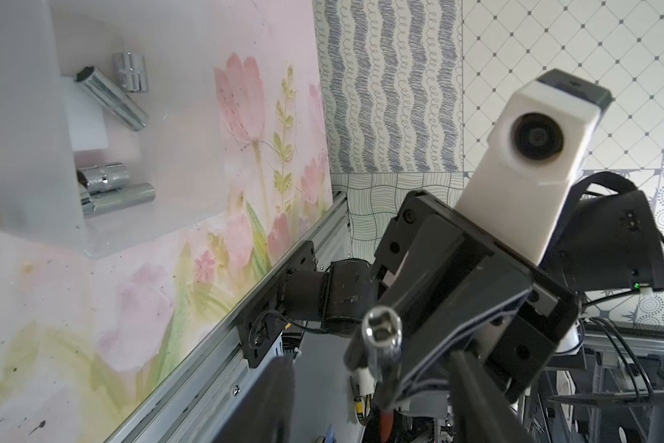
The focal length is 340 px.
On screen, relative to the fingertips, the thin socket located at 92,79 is higher.
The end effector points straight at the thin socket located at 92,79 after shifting 7 inches left and 2 inches up.
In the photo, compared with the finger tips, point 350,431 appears lower.
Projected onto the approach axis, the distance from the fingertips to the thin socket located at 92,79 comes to 6 inches.
